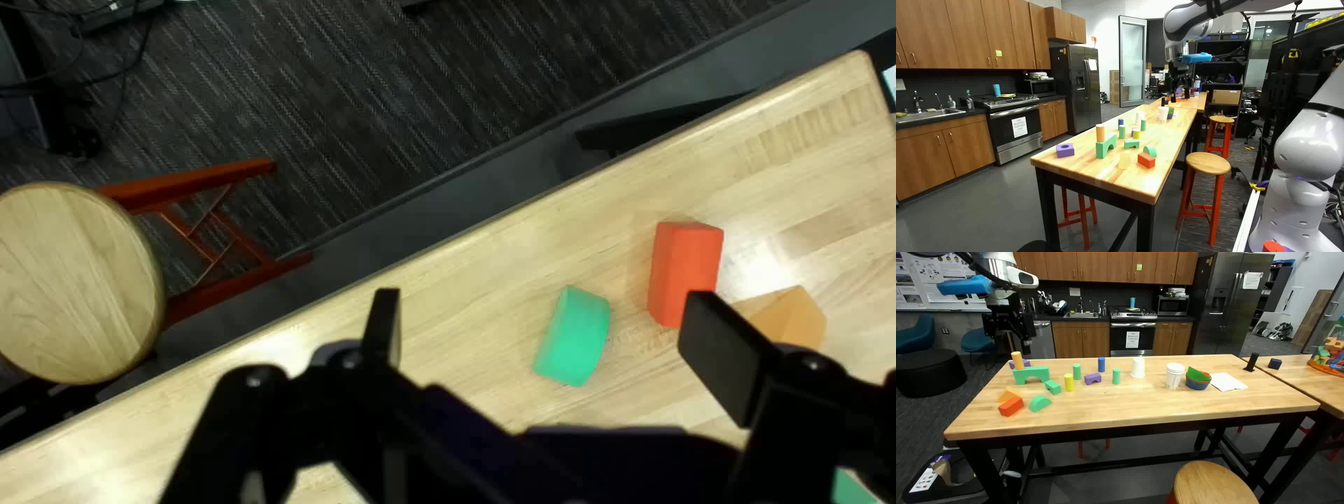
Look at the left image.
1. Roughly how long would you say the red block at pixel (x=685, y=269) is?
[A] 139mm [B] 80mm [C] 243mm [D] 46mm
[B] 80mm
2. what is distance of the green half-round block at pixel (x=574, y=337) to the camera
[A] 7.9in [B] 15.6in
[B] 15.6in
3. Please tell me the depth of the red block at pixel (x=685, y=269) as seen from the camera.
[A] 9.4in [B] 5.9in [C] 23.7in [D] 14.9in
[D] 14.9in
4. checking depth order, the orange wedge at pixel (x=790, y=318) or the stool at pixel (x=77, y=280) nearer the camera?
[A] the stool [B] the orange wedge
[B] the orange wedge
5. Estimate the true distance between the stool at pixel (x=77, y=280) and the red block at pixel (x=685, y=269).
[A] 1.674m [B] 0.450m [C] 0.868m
[C] 0.868m
